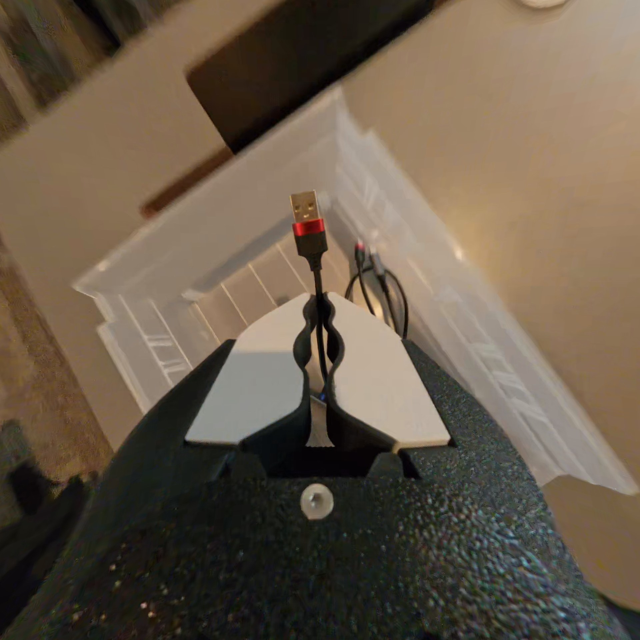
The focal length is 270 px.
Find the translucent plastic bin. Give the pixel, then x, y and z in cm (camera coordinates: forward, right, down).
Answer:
(242, 263), at (26.9, -7.8, -5.7)

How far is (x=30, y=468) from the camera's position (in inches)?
45.37

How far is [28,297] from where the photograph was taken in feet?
3.938

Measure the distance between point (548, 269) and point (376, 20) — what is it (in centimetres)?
29.5

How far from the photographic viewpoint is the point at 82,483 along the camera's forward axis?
1.087 meters

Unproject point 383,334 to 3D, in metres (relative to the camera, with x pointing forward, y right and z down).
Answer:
(0.097, 0.023, 0.005)

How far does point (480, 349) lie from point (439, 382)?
135 mm

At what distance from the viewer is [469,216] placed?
251mm

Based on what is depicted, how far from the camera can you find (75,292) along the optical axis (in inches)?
11.51

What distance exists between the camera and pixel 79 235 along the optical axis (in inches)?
11.63

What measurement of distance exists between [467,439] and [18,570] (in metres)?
1.462

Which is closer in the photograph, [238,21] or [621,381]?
[621,381]

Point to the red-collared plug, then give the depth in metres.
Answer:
[307, 225], 0.122 metres

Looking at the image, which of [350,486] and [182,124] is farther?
[182,124]

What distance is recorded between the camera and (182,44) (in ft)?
0.954

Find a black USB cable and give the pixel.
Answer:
(319,311)

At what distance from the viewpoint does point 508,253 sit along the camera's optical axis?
0.246 m

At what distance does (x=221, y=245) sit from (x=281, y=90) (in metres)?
0.184

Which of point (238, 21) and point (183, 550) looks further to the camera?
point (238, 21)

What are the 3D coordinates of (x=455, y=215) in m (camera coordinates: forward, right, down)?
(0.253, 0.128, -0.098)
